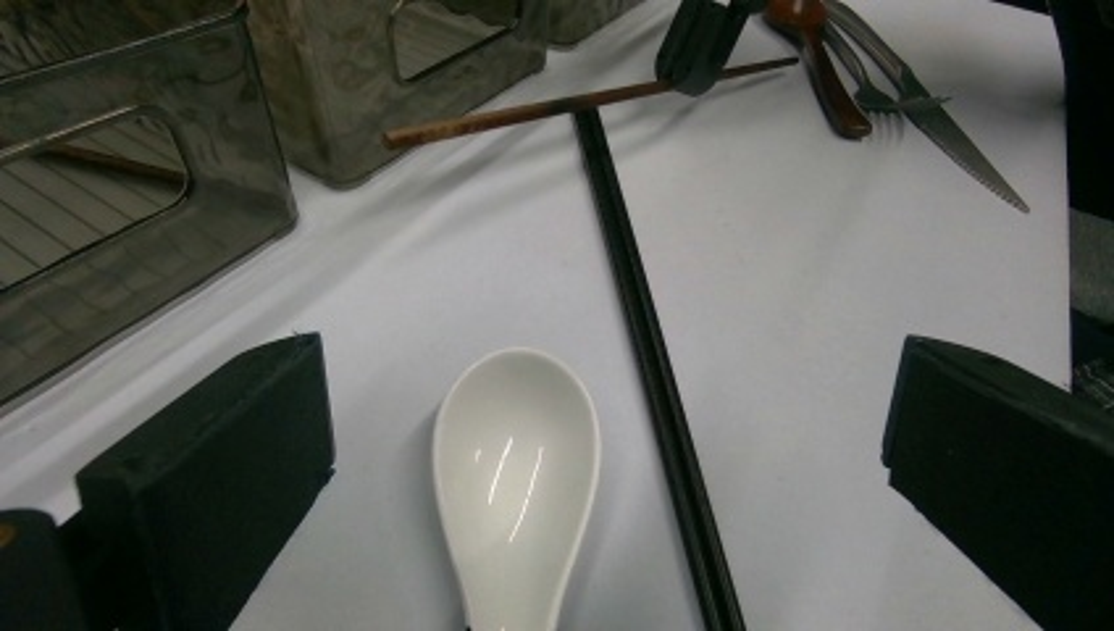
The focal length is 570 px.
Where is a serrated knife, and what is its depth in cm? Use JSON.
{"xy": [931, 119], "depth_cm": 30.9}
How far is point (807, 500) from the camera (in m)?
0.16
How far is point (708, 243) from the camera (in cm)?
22.7
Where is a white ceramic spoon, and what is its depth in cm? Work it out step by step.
Location: (516, 432)
Opposite edges: (437, 490), (592, 490)
Apparent size = 592 - 437 = 155 px
Actual size ≈ 3.8 cm
Distance from the camera = focal length × actual size / apparent size = 570 × 3.8 / 155 = 14.0 cm
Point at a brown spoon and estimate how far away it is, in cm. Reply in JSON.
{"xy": [805, 32], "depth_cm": 35.3}
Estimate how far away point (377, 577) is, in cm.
13.5
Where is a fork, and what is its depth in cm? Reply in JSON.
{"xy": [870, 98], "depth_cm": 31.6}
